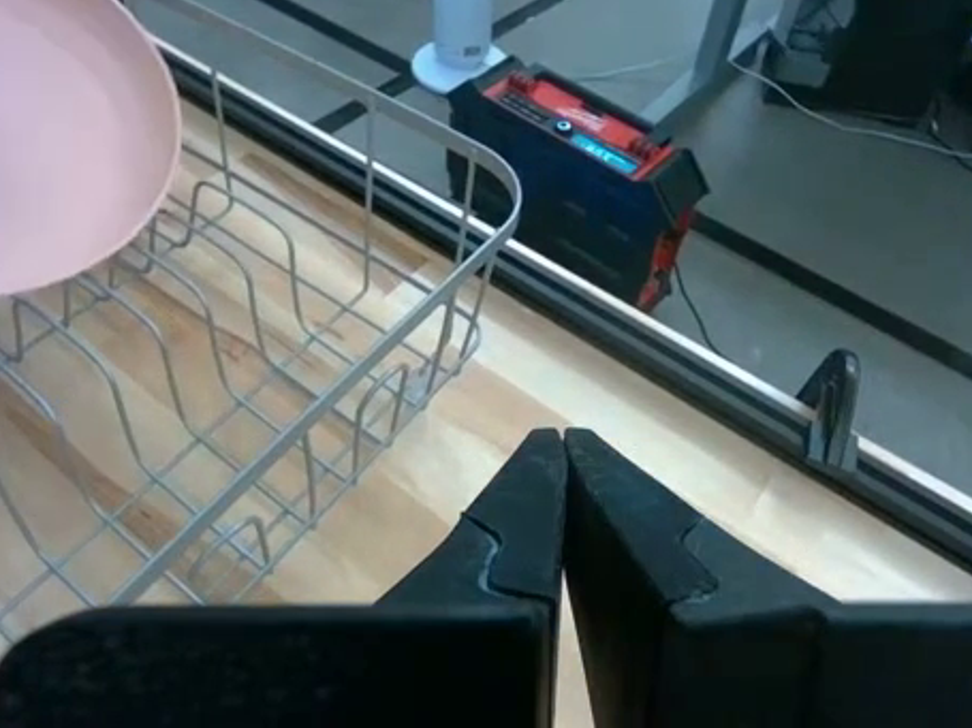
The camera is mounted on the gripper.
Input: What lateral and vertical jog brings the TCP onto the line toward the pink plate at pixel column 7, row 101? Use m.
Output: 0.23 metres to the left, then 0.05 metres up
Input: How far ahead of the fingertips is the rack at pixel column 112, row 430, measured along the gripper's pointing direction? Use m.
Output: 0.23 metres
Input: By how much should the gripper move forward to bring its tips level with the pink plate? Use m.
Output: 0.22 metres
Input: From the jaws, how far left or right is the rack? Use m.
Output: 0.22 metres to the left
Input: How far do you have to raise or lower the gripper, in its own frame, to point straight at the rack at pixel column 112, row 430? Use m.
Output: 0.12 metres down
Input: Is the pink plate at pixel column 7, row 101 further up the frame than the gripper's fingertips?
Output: yes
